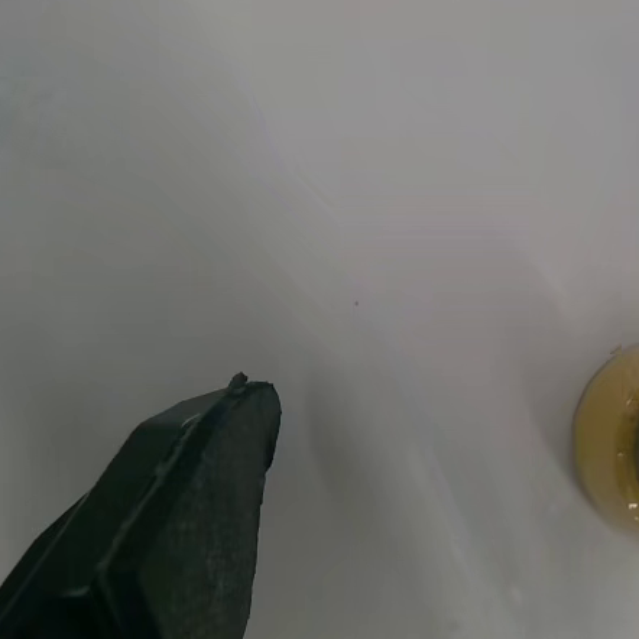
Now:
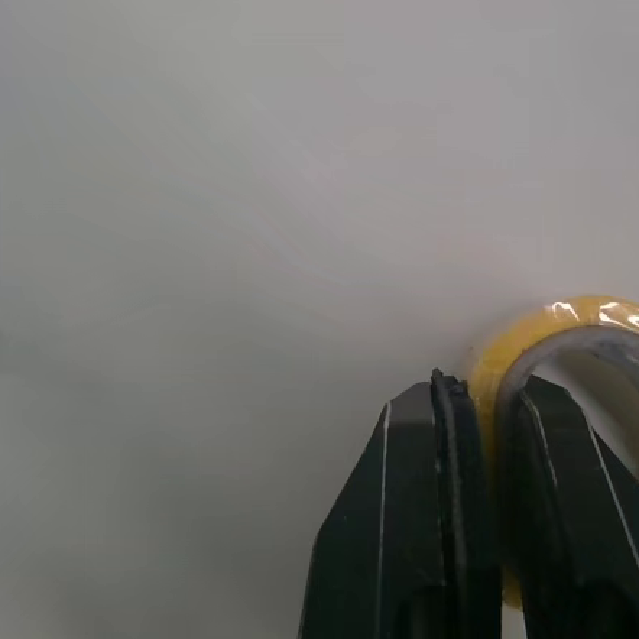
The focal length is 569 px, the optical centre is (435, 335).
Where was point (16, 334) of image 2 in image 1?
[1, 96]
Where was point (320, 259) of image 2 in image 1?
[315, 123]
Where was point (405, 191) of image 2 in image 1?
[407, 89]
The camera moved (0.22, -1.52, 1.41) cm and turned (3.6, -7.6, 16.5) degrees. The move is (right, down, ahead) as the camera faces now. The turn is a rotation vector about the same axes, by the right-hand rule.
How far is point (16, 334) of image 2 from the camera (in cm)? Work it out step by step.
Match in image 1: (1, 96)
Lens distortion: small
With the camera's turn undone = (1, 96) rotated by (-3.6, 7.6, -16.5) degrees = (77, 264)
Disparity in y = 264 - 334 = -70 px
Pixels from centre = 264 - 335 = -71 px
Depth = (focal length * move down - pixels from centre * move ahead) / disparity = (569 * (-1.52) - (-71) * 1.41) / (-70) = (-864.88 - (-100.11)) / (-70) = -764.77 / (-70) = 10.9 cm
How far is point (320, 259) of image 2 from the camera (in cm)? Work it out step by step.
Match in image 1: (315, 123)
Lens distortion: small
With the camera's turn undone = (315, 123) rotated by (-3.6, 7.6, -16.5) degrees = (345, 197)
Disparity in y = 197 - 259 = -62 px
Pixels from centre = 197 - 335 = -138 px
Depth = (focal length * move down - pixels from centre * move ahead) / disparity = (569 * (-1.52) - (-138) * 1.41) / (-62) = (-864.88 - (-194.58)) / (-62) = -670.3 / (-62) = 10.8 cm
